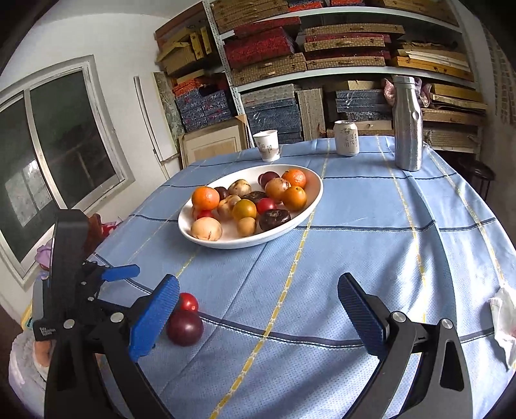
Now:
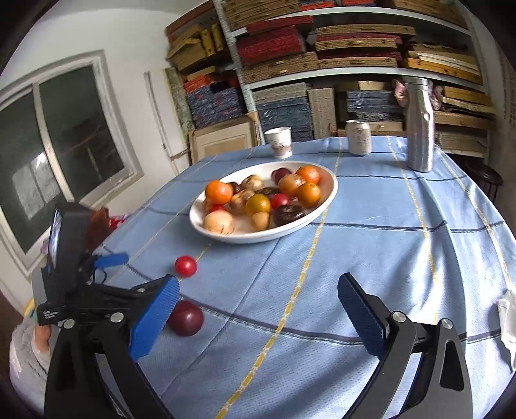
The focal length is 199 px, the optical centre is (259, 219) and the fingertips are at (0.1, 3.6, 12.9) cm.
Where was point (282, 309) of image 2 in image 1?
[269, 314]
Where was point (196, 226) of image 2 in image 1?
[184, 232]
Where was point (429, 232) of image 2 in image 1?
[418, 232]
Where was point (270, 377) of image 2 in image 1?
[258, 381]
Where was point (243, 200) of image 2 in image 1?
[229, 205]
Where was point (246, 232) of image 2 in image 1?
[233, 238]
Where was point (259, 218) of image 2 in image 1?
[245, 223]
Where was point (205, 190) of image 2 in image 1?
[192, 197]
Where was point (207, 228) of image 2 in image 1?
[194, 234]
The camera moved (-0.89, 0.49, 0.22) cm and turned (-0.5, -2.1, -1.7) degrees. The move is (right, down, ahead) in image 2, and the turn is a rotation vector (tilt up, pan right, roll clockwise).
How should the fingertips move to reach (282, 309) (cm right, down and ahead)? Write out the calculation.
Same point in image 1: (269, 314)
Lens distortion: small
Without the rotation = (269, 314) rotated by (0.5, 2.1, 1.7) degrees = (273, 312)
Shift in x = 273 − 282 = -9 px, too small to triangulate
Depth ≈ 18.5 cm
Right of the camera ≈ 2.3 cm
Down from the camera ≈ 9.0 cm
Offset = (right, down, depth) − fingertips = (2.3, 9.0, 18.5) − (0.1, 3.6, 12.9) = (2.2, 5.4, 5.6) cm
Would closing now pinch that exact spot? no
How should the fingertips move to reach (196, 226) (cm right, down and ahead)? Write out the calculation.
Same point in image 1: (184, 232)
Lens distortion: small
Without the rotation = (184, 232) rotated by (0.5, 2.1, 1.7) degrees = (192, 228)
Shift in x = 192 − 196 = -4 px, too small to triangulate
Depth ≈ 28.6 cm
Right of the camera ≈ -9.3 cm
Down from the camera ≈ 0.9 cm
Offset = (right, down, depth) − fingertips = (-9.3, 0.9, 28.6) − (0.1, 3.6, 12.9) = (-9.4, -2.7, 15.7) cm
Would closing now pinch that exact spot? no
